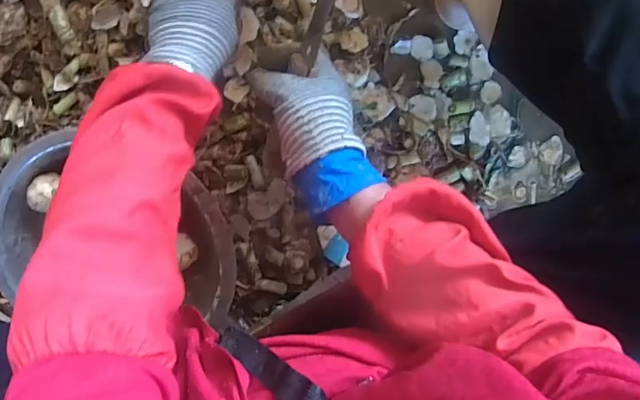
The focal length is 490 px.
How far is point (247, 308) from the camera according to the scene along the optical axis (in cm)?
67.9

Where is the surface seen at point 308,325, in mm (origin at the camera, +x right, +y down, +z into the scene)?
(-10, 130, 501)

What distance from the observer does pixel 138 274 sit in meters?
0.262

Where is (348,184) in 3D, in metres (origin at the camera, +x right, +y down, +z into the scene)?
(0.021, -0.012, 0.368)

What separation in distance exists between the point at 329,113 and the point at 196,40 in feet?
0.446

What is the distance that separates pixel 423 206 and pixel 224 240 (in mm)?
275

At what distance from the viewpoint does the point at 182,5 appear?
1.319 ft

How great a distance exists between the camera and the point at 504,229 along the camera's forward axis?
1.241 ft

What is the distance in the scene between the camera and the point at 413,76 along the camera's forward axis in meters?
0.587

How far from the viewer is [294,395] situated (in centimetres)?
31.2

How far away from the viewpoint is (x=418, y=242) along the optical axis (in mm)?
343

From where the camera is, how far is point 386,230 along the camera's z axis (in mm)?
356

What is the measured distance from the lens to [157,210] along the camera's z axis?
306 millimetres

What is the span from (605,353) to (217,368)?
0.901 feet

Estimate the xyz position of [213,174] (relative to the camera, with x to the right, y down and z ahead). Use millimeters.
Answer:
(-130, -32, 589)

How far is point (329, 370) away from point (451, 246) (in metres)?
0.122
